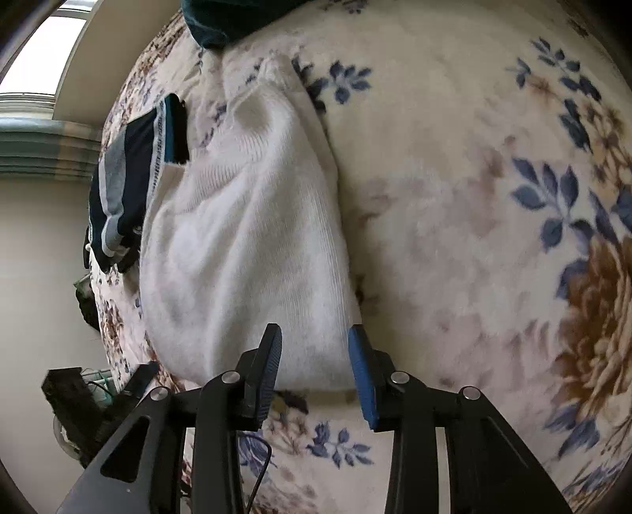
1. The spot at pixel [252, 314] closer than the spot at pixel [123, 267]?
yes
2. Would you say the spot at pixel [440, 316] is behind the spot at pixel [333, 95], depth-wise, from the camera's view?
no
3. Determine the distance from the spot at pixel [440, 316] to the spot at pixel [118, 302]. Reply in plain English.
The 3D distance between the spot at pixel [440, 316] and the spot at pixel [118, 302] comes to 74.9 centimeters.
